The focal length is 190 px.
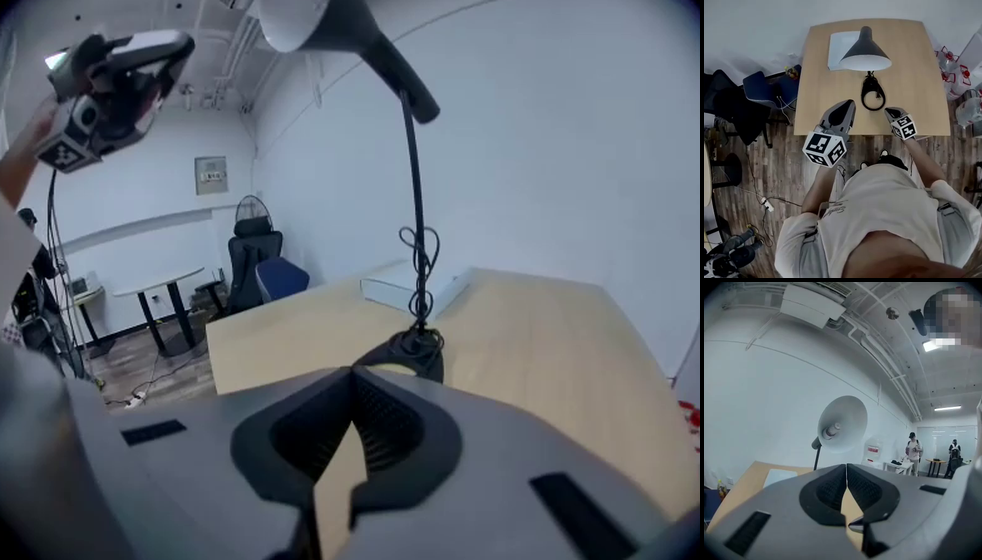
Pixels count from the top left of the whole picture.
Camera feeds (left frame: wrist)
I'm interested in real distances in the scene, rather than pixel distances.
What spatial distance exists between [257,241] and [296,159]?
0.921m

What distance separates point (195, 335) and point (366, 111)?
2.745 metres

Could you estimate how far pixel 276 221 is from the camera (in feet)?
7.656

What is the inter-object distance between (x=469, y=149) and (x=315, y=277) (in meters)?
1.649

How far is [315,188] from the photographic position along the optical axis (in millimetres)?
1563

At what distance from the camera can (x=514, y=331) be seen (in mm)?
318

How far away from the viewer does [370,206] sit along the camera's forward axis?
1.186 metres

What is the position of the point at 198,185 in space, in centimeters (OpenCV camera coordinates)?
(-212.6, -131.2, 208.5)

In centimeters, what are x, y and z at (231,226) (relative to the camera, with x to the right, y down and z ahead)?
(-176.6, -78.5, 251.2)

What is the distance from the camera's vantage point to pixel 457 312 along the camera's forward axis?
440 millimetres

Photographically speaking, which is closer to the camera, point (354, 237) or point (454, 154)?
point (454, 154)

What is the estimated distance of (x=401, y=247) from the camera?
1.095 meters

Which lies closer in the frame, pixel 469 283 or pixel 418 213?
pixel 418 213

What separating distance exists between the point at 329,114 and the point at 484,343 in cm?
173.7

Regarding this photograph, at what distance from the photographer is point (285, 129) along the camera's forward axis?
169.6 cm

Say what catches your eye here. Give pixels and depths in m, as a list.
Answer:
- thin stem (418, 209): 0.256 m

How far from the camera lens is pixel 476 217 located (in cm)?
73.7
